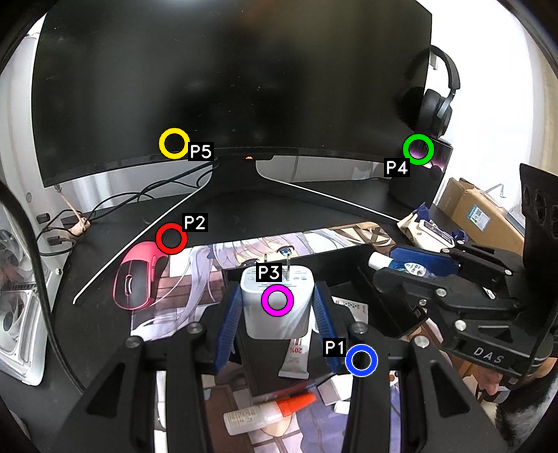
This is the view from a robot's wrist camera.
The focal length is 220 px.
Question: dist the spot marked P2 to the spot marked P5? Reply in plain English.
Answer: About 16.7 cm, straight-line.

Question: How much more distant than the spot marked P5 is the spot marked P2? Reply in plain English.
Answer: Roughly 10.9 cm.

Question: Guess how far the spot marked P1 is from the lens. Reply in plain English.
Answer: Depth: 5.9 cm.

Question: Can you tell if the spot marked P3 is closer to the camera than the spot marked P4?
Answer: yep

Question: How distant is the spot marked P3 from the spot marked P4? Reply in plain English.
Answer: Looks like 50.3 cm.

